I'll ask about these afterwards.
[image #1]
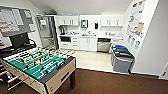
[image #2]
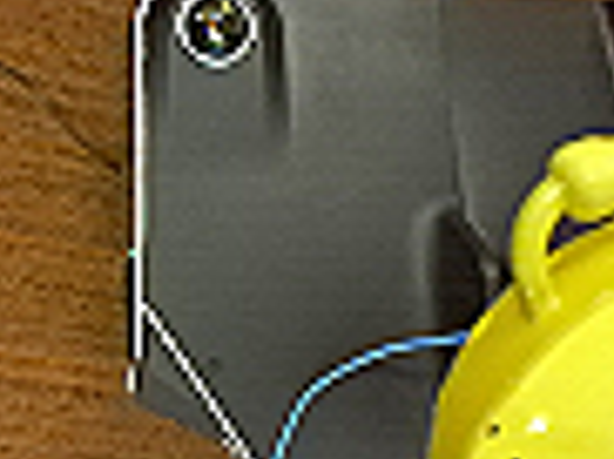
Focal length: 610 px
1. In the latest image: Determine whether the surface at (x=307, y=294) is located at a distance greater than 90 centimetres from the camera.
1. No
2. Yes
1
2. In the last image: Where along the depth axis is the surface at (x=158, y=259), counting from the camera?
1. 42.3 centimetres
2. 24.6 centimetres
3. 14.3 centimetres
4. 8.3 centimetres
1
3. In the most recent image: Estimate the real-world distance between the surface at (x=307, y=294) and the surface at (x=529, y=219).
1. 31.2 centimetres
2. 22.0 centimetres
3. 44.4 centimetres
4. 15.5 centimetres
1
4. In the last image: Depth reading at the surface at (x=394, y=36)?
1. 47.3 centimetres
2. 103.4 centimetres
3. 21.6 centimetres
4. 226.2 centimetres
1
